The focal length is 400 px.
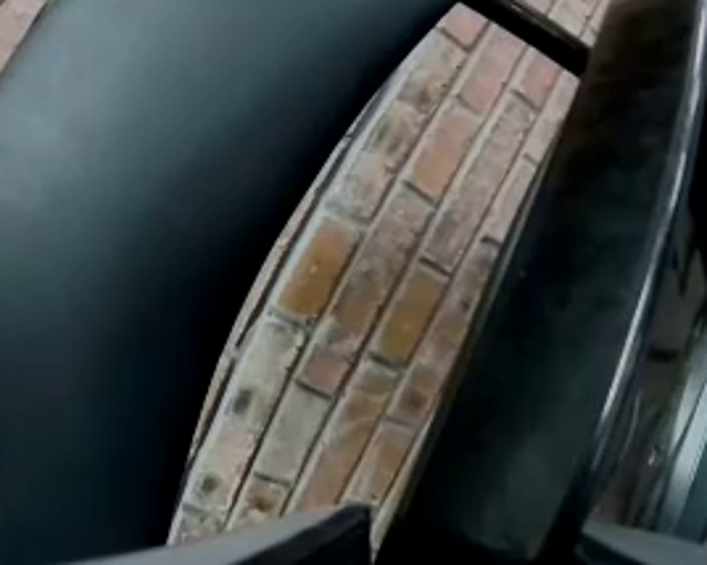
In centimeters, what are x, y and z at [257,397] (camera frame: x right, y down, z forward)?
(-10.4, 11.9, 42.0)

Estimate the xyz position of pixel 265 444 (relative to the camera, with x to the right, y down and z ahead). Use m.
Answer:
(-0.101, 0.174, 0.426)

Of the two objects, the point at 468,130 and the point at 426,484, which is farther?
the point at 468,130

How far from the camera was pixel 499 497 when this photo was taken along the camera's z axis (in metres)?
0.08

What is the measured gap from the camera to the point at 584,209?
0.09 metres

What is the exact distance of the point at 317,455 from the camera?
440 mm

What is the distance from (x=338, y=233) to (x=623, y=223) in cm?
34.9

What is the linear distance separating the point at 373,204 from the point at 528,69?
27.3 cm

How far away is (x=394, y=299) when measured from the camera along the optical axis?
1.451 feet

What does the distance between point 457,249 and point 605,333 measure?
381 millimetres

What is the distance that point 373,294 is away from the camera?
0.44m

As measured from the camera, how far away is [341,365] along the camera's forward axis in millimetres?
437

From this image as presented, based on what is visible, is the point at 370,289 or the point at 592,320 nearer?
the point at 592,320

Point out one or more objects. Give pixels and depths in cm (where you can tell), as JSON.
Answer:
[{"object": "backrest", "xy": [104, 194]}, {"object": "seat", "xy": [592, 299], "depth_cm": 8.4}]

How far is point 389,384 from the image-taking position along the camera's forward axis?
1.480 feet

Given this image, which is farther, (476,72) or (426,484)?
(476,72)

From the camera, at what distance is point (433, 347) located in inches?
18.06

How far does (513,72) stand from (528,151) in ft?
0.34
